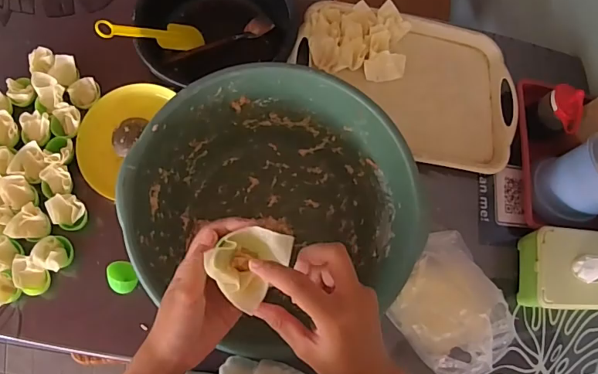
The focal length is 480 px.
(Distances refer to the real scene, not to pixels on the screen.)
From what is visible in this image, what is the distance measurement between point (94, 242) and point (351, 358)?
1.520ft

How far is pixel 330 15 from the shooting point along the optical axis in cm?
73.0

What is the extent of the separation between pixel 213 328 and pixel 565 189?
0.57 meters

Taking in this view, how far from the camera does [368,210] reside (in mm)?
651

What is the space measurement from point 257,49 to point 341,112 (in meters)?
0.21

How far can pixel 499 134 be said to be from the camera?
743mm

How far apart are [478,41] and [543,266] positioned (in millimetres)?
394

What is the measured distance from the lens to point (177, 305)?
1.144ft

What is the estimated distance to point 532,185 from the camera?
711 millimetres

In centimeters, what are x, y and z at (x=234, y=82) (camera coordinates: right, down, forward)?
(-7.8, -13.1, 58.1)

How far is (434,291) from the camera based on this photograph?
0.62m

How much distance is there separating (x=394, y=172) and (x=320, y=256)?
0.921 feet

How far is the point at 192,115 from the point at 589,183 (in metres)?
0.56

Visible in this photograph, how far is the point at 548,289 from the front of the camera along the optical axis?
0.62 m

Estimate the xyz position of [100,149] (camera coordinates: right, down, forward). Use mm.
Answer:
(-286, -57, 646)

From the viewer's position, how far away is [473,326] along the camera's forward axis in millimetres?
526

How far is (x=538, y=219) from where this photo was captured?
694mm

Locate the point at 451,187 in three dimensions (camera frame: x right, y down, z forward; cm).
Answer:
(24.4, -0.2, 72.9)
